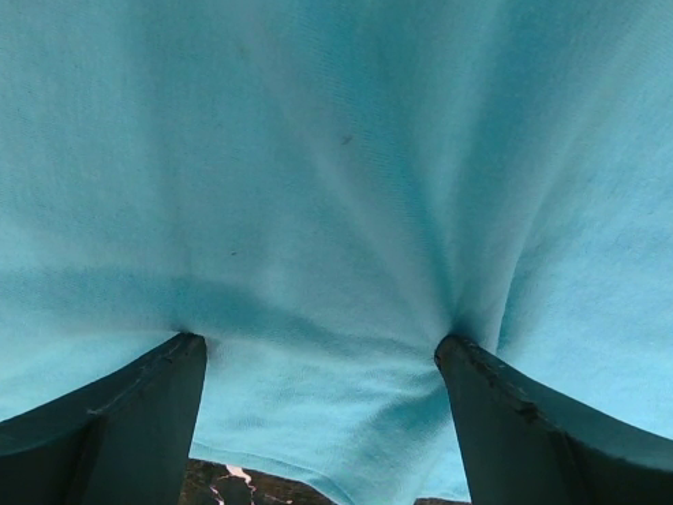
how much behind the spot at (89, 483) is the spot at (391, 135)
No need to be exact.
about 4 cm
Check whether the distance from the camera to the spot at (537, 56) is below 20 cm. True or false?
true
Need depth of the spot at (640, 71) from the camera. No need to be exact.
about 11 cm
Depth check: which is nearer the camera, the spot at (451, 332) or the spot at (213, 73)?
the spot at (213, 73)
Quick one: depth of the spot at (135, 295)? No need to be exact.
about 14 cm
